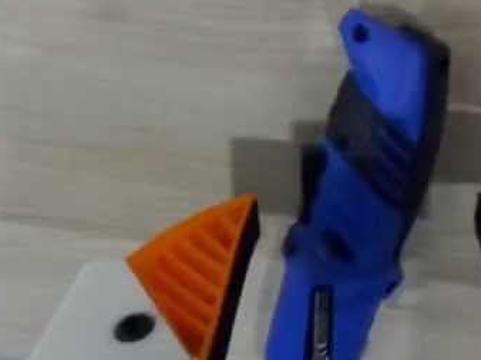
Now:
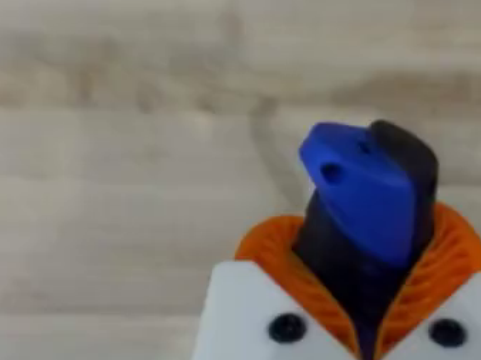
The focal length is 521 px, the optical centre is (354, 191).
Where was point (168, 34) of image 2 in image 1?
out of view
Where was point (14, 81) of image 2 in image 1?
out of view
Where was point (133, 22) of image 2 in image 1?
out of view
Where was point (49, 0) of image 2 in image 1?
out of view
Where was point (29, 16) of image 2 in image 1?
out of view
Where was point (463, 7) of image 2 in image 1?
out of view
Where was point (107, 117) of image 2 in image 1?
out of view
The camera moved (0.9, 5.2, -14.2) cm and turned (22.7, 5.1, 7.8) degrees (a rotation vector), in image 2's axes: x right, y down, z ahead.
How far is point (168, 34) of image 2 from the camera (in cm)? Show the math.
In image 1: out of view, so can't triangulate
Estimated depth: about 34.8 cm
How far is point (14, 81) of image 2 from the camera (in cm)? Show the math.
In image 1: out of view, so can't triangulate
Estimated depth: about 34.3 cm
